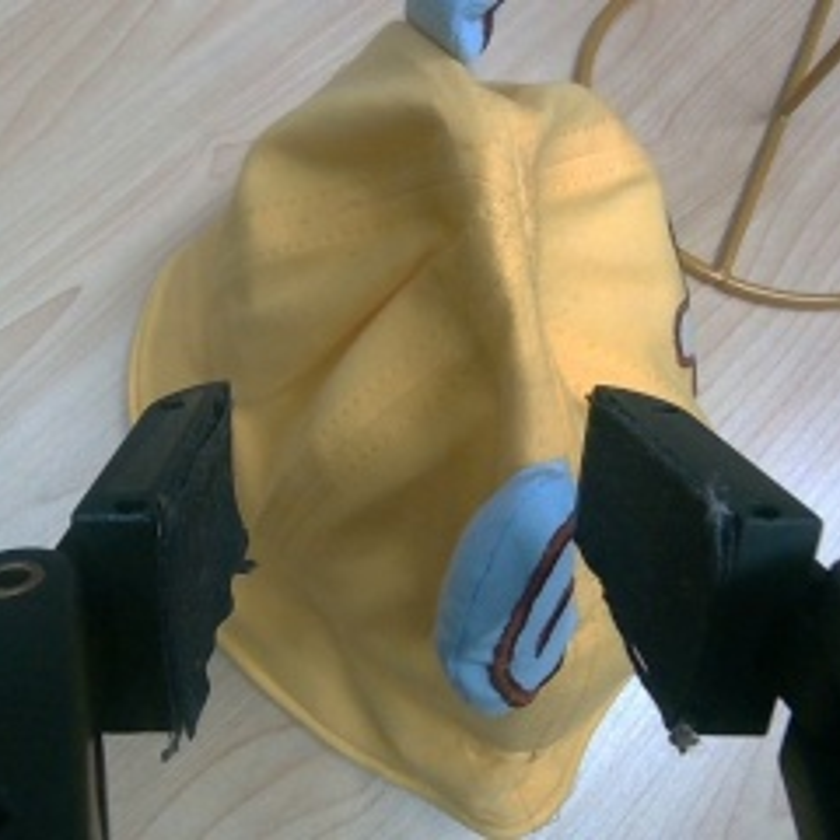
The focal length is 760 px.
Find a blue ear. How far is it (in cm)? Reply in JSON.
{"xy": [505, 610], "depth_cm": 12.0}
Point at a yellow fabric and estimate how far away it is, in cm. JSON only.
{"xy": [428, 281], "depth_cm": 15.7}
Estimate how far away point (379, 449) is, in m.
0.161
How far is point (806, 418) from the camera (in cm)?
26.5
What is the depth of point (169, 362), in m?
0.247
